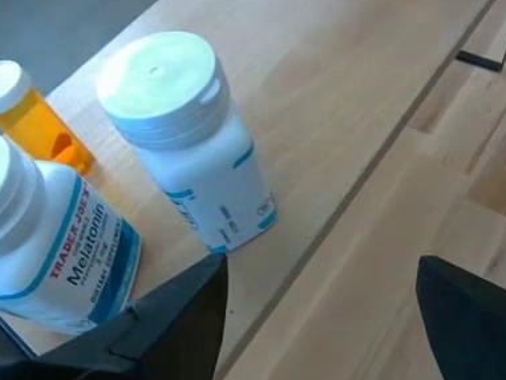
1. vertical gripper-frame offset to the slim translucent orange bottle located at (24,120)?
up: 2.5 cm
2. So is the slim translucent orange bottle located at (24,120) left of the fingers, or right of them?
left
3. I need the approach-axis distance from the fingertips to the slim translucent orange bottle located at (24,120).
9.3 cm
